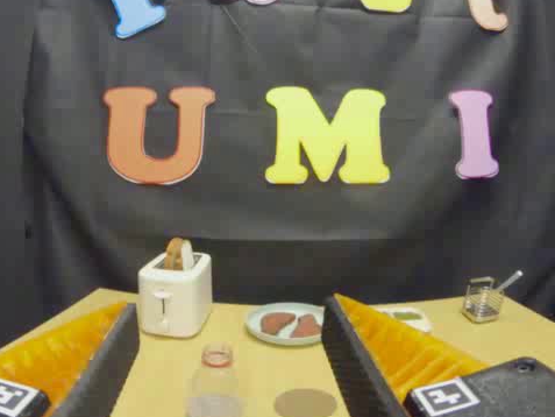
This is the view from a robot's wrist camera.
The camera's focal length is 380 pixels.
the white toaster @ [175, 294] observed depth	28 inches.
d(the round brown coaster @ [306, 404], the white toaster @ [175, 294])	14 inches.
the round brown coaster @ [306, 404] z-depth	21 inches.
depth order the plate @ [286, 323] vs the surface at [125, 409] - farther	The plate @ [286, 323].
the surface at [310, 0] depth estimate	41 inches.
closer to viewer the surface at [227, 255] vs the surface at [286, 344]	The surface at [286, 344].
camera depth of the surface at [514, 106]	42 inches.
